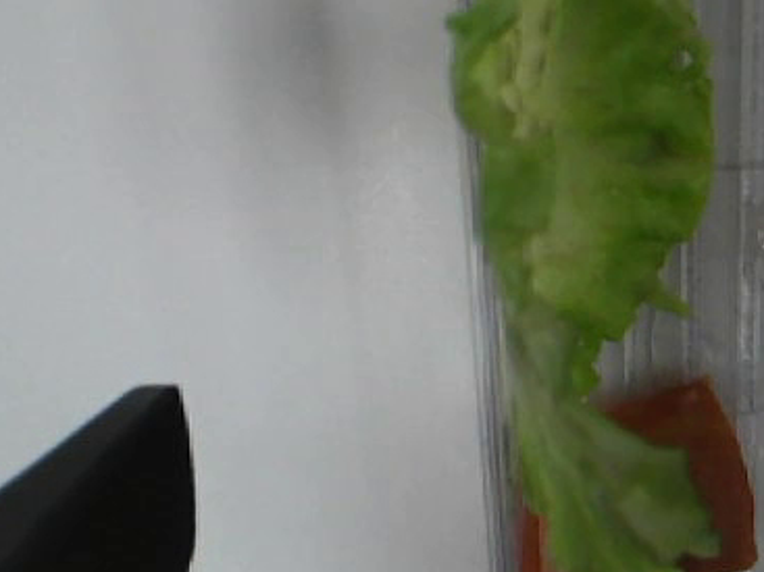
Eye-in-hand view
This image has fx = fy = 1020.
What planar nudge makes the fingers point straight at the lettuce located at x=583, y=146? A rough figure will do. Answer: 2 centimeters right and 2 centimeters up
Determine if the end effector, advanced 4 centimeters along its pointing direction, would still be short of the lettuce located at x=583, y=146. Answer: yes
